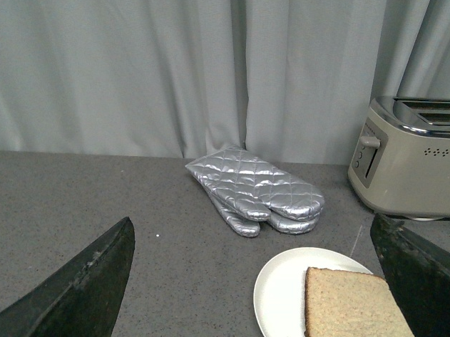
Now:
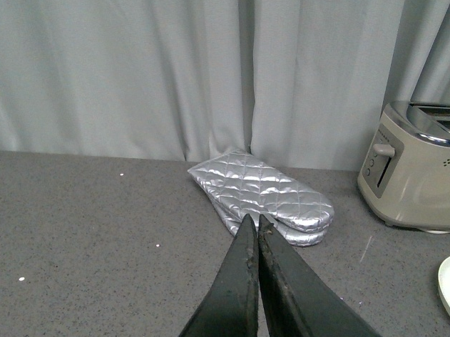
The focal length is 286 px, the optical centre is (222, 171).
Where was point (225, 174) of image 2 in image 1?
[221, 169]
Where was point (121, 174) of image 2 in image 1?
[122, 170]
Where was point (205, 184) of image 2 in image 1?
[202, 178]
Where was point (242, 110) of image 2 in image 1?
[237, 107]
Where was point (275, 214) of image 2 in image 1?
[269, 204]
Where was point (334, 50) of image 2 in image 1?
[322, 50]
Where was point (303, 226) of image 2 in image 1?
[295, 214]
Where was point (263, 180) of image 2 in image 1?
[257, 174]
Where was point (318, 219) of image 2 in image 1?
[309, 208]
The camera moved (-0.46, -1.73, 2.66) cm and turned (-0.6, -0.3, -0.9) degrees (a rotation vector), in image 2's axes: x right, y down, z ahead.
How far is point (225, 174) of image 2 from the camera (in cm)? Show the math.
Same point in image 1: (221, 169)
Lens distortion: small
With the camera's turn undone = (221, 169) rotated by (0.6, 0.3, 0.9) degrees = (223, 166)
Disparity in y = 166 - 174 = -8 px, too small to triangulate
Depth by eye ~ 56.9 cm
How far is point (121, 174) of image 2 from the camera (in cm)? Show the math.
Same point in image 1: (122, 170)
Lens distortion: small
With the camera's turn undone = (122, 170) rotated by (0.6, 0.3, 0.9) degrees = (124, 165)
Disparity in y = 165 - 174 = -9 px, too small to triangulate
Depth by eye ~ 61.9 cm
